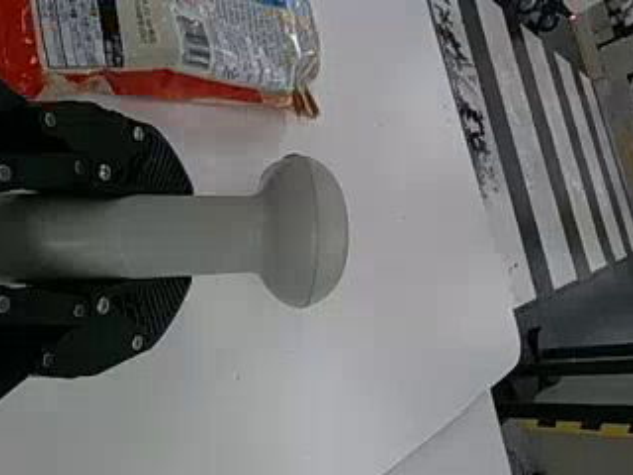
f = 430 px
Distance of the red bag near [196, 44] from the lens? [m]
It's 0.244 m away.
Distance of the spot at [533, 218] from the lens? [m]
Roughly 2.818 m from the viewpoint.
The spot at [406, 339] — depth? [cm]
Around 39.0 cm.
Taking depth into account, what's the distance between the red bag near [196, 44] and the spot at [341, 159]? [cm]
Somewhere around 17.2 cm.
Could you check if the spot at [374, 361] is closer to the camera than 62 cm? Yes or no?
yes
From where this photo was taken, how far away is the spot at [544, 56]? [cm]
Looks like 403.9 cm.
